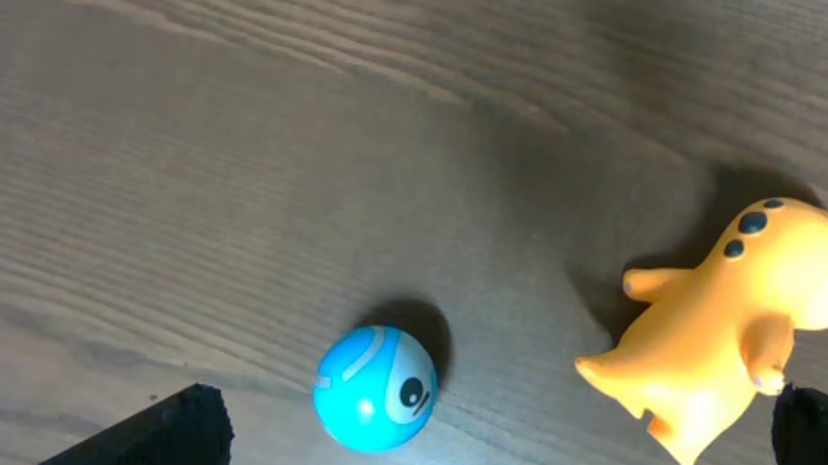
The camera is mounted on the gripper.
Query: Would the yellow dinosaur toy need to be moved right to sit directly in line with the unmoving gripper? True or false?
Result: false
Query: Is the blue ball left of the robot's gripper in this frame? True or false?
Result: true
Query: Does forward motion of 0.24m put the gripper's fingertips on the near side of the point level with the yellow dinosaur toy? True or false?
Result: false
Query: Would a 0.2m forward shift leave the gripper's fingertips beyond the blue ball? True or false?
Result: true
